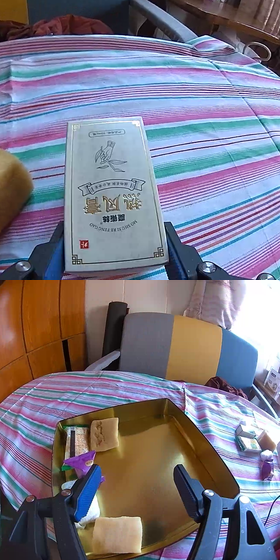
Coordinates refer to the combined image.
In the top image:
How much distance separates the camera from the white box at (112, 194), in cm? around 11.6 cm
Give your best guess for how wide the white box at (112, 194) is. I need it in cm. around 5.4 cm
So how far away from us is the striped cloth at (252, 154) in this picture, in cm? around 21.4 cm
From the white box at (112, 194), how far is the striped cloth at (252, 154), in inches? around 7.8 in
